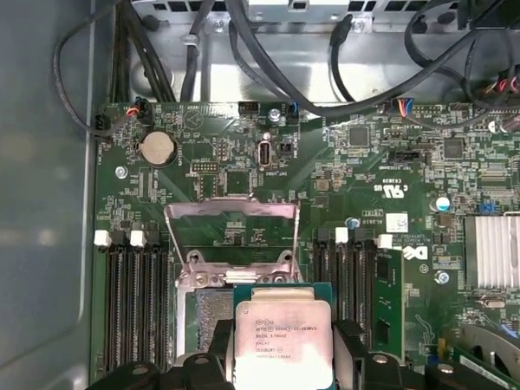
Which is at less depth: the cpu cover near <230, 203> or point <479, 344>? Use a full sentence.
In the comparison between the cpu cover near <230, 203> and point <479, 344>, the closer to the camera is point <479, 344>.

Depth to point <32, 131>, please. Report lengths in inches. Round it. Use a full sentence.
Point <32, 131> sits 6 inches from the camera.

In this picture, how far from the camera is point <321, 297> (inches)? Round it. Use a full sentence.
Seen from the camera, point <321, 297> lies at a depth of 6 inches.

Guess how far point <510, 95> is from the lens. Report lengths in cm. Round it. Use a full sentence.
The z-distance from the camera to point <510, 95> is 21 centimeters.

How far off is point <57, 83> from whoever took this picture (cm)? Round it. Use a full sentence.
Looking through the camera, point <57, 83> is about 18 centimeters away.

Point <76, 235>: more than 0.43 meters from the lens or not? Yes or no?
no

